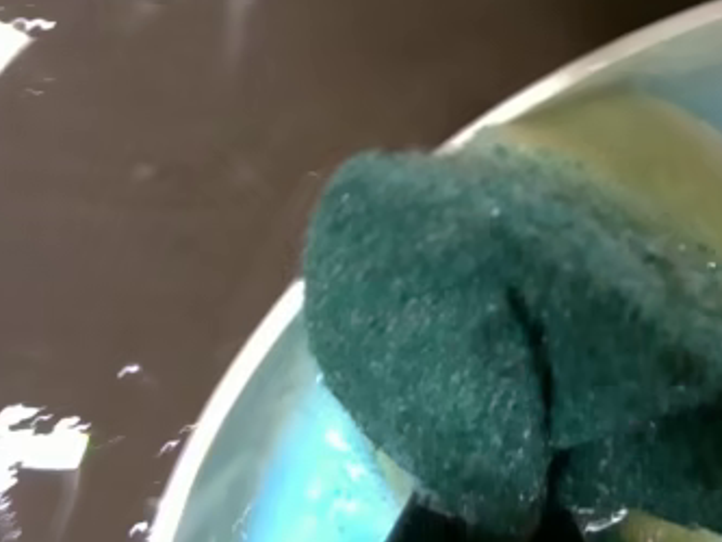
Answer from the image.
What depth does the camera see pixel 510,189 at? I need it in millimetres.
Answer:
Approx. 82 mm.
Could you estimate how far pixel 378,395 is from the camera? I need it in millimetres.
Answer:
Approx. 83 mm.
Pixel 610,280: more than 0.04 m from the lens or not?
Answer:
Yes.
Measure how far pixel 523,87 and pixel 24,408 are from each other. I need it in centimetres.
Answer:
Approx. 7.7 cm.
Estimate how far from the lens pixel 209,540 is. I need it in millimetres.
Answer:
Approx. 109 mm.
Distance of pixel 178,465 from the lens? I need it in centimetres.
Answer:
Approx. 10.4 cm.
